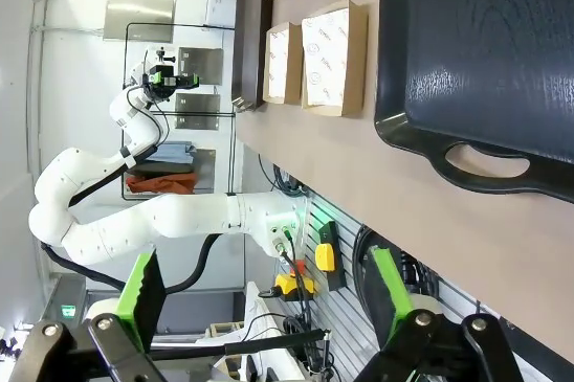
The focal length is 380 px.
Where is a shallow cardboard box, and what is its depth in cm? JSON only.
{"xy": [293, 63], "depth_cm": 64.3}
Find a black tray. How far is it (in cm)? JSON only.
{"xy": [482, 70], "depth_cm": 26.0}
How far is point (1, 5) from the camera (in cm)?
268.4
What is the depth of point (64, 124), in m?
4.084
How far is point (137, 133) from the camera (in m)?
0.974
